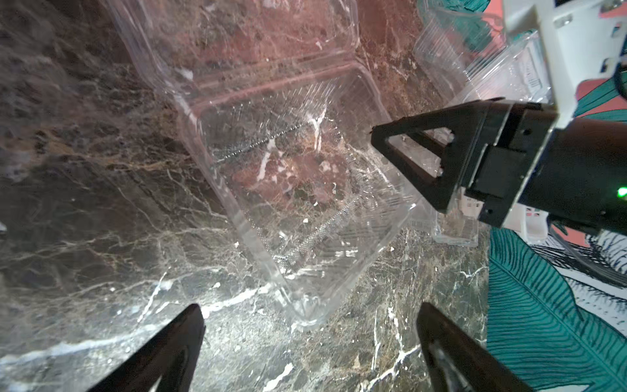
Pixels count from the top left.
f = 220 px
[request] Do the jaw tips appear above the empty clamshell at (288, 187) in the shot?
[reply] No.
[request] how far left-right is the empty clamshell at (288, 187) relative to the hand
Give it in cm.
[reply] Should be 1.9 cm left.
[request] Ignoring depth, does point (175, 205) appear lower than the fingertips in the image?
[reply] No.
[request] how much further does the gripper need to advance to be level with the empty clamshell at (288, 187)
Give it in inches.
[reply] 4.9 in from the fingertips.
